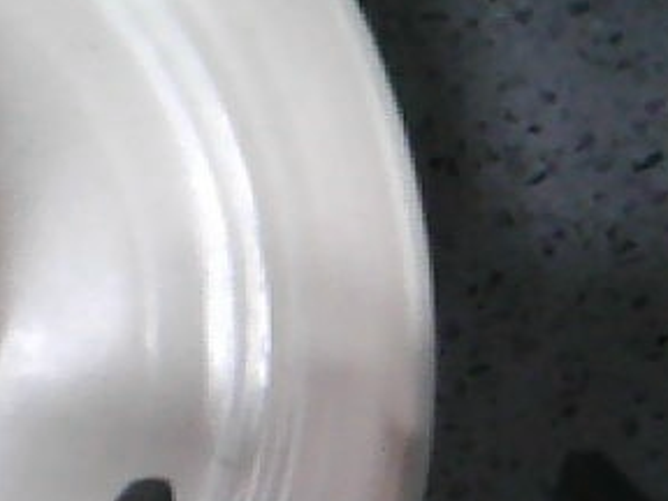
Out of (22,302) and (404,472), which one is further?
(22,302)

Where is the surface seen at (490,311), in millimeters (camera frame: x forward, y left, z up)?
(161, -22, -9)

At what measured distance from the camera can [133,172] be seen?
0.160 metres

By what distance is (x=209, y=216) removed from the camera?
0.521 ft

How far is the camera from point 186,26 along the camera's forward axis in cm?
15.4

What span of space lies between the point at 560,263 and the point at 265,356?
1.70 inches

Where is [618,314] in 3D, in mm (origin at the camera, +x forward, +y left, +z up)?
(160, -40, -9)

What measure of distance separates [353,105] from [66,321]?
5.5 cm

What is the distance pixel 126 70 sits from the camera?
0.158m

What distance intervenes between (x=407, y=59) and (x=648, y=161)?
36 millimetres

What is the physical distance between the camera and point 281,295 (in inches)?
6.14

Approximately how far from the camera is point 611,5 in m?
0.157

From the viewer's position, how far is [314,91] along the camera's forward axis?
14.2cm

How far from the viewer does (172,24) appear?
15.5 centimetres

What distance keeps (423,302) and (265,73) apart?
38 millimetres

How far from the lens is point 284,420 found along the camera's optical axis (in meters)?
0.158

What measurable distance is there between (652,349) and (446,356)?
29 mm

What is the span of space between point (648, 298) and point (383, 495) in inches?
1.92

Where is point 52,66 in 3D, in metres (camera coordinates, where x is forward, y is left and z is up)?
(0.160, 0.039, 0.026)
